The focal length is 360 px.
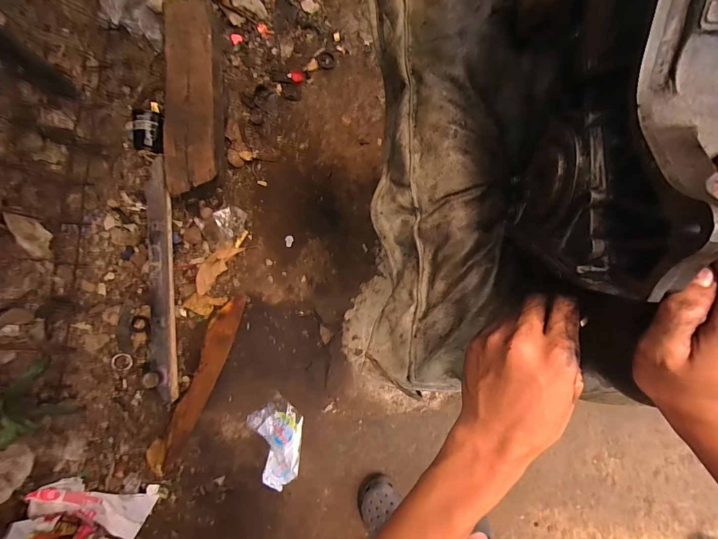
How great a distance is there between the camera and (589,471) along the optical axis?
2.708 ft

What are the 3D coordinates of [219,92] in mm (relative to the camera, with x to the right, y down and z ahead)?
(-333, -425, 904)

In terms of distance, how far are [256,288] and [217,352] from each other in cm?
17.8

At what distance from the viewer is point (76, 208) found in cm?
83.3

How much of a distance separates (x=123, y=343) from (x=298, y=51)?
0.851 meters

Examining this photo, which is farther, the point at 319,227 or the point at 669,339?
the point at 319,227

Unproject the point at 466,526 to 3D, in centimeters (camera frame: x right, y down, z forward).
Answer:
(7.1, 16.9, 22.6)

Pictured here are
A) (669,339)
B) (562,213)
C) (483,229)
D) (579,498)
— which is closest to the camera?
(669,339)

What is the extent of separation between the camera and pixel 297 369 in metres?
0.900

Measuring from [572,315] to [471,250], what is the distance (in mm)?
149

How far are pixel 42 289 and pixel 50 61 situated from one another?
0.467m

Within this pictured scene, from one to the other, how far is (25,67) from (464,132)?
846mm

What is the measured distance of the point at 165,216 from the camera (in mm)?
870

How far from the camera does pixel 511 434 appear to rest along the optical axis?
0.757 feet

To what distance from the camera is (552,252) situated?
0.848 feet

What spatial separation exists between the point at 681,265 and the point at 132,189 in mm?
1034

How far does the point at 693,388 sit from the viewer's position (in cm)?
19.9

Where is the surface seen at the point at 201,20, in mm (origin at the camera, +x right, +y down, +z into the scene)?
(-361, -572, 875)

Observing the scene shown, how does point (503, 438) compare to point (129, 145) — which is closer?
point (503, 438)

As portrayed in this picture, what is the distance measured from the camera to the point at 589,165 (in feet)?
0.781

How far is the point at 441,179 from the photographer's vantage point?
0.374 m

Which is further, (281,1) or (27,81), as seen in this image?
(281,1)

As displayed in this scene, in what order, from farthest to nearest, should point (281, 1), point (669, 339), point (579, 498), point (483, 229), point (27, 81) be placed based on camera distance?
point (281, 1)
point (579, 498)
point (27, 81)
point (483, 229)
point (669, 339)
